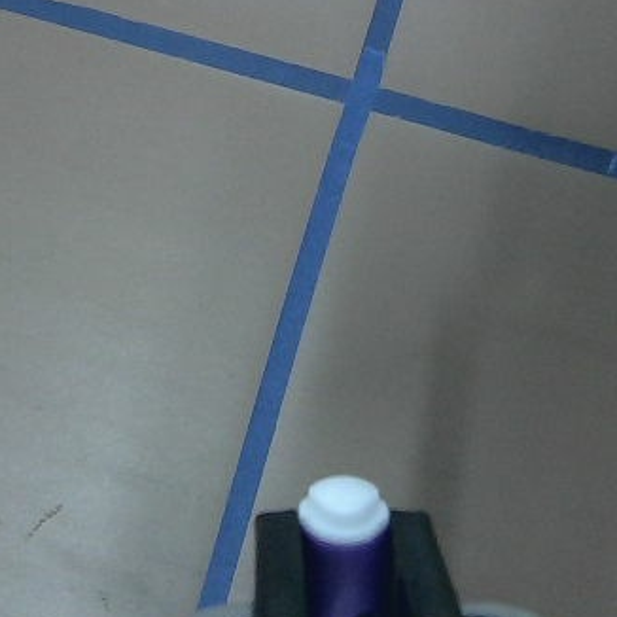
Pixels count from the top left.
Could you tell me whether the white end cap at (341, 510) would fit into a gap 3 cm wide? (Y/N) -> Y
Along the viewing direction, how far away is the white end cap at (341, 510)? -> I'd say 5.7 in.
